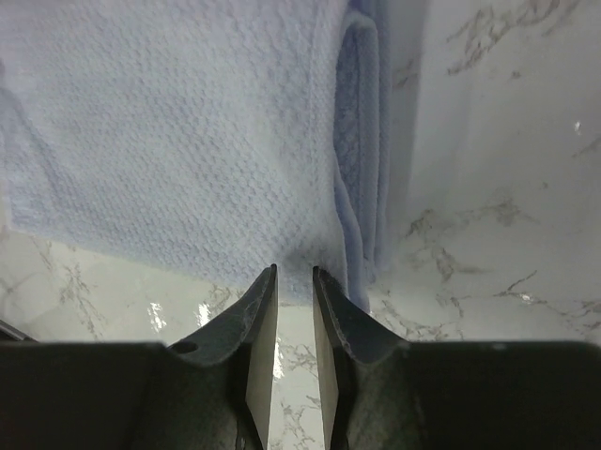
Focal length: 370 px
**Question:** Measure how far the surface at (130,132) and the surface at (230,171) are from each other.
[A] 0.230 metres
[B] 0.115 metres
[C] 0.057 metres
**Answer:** [C]

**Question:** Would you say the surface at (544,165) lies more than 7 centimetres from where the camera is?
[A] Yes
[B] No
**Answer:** [A]

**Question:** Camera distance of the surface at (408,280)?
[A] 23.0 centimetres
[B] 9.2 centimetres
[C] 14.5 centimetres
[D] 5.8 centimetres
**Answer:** [C]

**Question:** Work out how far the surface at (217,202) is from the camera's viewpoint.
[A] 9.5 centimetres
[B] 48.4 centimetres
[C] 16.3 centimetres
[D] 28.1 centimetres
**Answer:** [C]

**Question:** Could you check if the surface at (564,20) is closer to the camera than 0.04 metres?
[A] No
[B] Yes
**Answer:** [A]

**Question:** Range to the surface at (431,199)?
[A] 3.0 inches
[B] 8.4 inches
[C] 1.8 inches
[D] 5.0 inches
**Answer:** [D]

